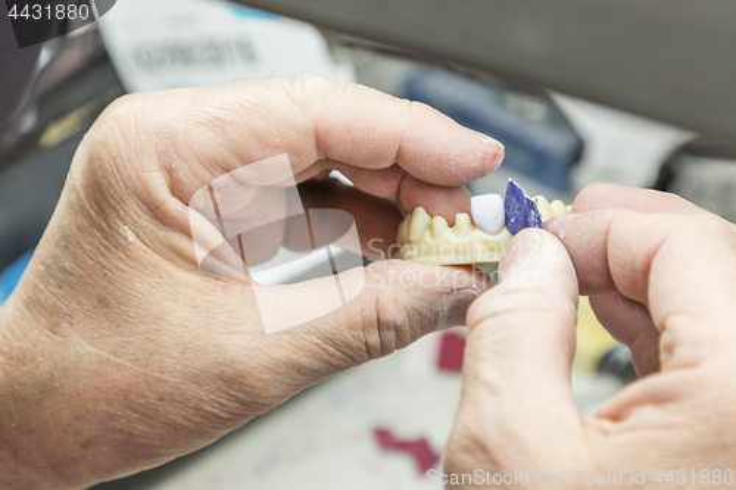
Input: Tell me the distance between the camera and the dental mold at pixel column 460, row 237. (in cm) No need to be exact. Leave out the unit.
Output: 18
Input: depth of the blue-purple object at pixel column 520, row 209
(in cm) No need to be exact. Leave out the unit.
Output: 17
